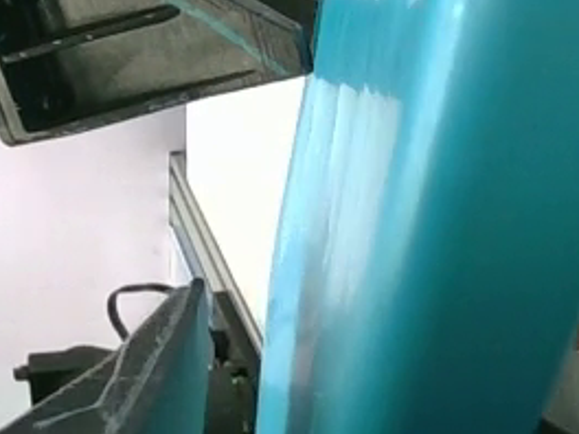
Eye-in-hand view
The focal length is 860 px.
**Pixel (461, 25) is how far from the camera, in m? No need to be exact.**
0.05

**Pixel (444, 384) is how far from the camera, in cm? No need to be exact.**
6

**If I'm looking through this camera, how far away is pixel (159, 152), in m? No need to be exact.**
0.82

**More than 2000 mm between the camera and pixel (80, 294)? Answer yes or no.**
no

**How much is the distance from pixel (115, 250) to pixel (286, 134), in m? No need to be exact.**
0.43

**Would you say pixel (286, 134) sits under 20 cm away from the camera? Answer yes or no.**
no

